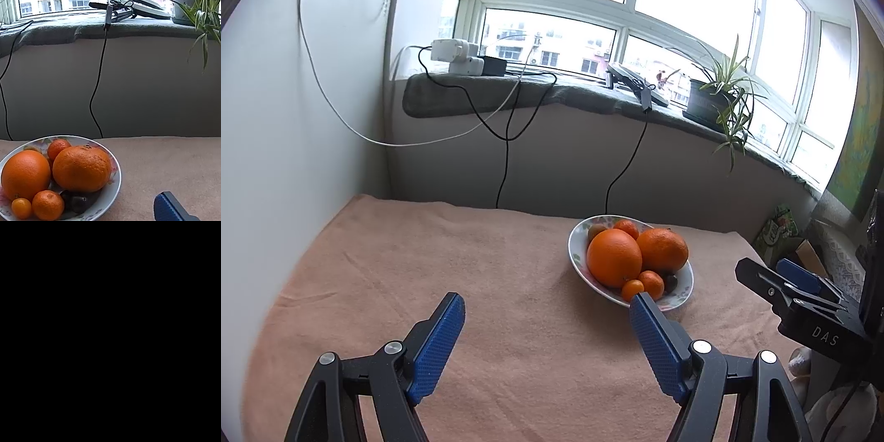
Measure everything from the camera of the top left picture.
| real distance the tiny kumquat at 21,208 to the surface at 173,114 (millimetres) | 426 |
| distance camera to the windowsill at 65,29 (millimetres) | 426 |
| range to the tiny kumquat at 21,208 (millimetres) | 196 |
| the flowered white bowl at 113,190 camera range (millimetres) | 243 |
| depth of the surface at 66,130 (millimetres) | 523 |
| the surface at 112,176 depth from viewpoint (millimetres) | 266 |
| camera-to-surface at 114,18 distance (millimetres) | 471 |
| the surface at 164,117 depth value (millimetres) | 523 |
